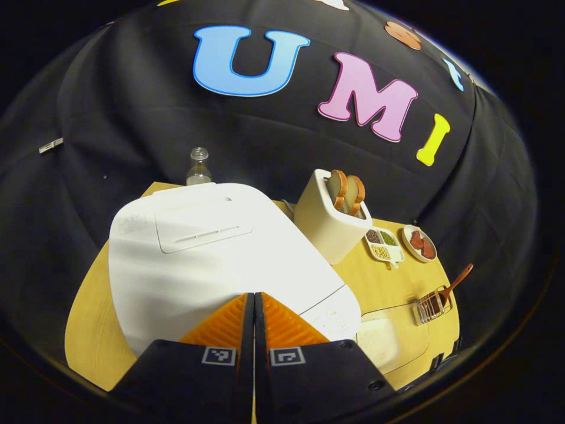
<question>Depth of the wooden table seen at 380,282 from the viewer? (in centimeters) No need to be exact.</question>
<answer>Roughly 44 cm</answer>
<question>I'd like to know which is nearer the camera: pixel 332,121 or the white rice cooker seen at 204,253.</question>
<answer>The white rice cooker seen at 204,253</answer>
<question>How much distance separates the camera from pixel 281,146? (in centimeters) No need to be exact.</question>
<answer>Roughly 56 cm</answer>
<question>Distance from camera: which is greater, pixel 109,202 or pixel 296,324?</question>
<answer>Pixel 109,202</answer>
